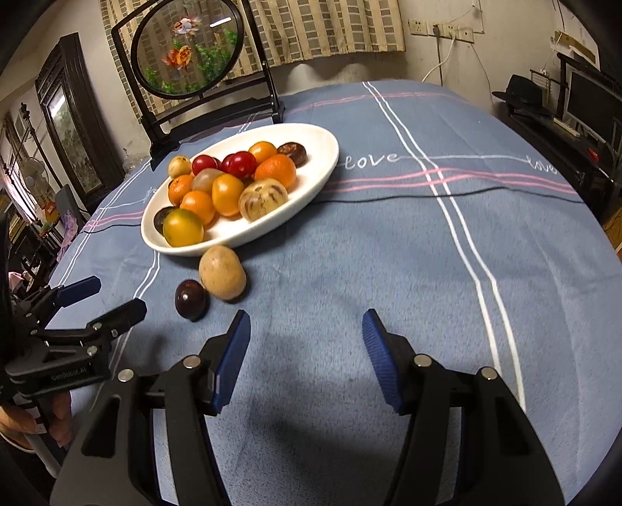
I'm wondering how far the spot at pixel (413,260) is from the spot at pixel (344,274). (Unit: cm) Just about 5.1 centimetres.
Distance of the spot at pixel (367,126) from camera < 48 centimetres? Yes or no? yes
What's the camera depth reading for the spot at pixel (344,274)? (Unit: cm) Approximately 16.8 centimetres.
What is the distance between the camera and the spot at pixel (335,264)? (Unit: cm) The camera is 17.6 centimetres from the spot at pixel (335,264).
What's the distance to the spot at pixel (341,409) from the camera position? (Unit: cm) The camera is 11.0 centimetres from the spot at pixel (341,409).
Estimate depth: the spot at pixel (329,195). (Unit: cm) I'd estimate 23.0 centimetres.
Compute the depth of the spot at pixel (413,260) in camera coordinates. (Unit: cm) Maybe 16.1 centimetres.
Compute the depth of the spot at pixel (393,276) in camera coordinates. (Unit: cm) It's about 15.7 centimetres away.
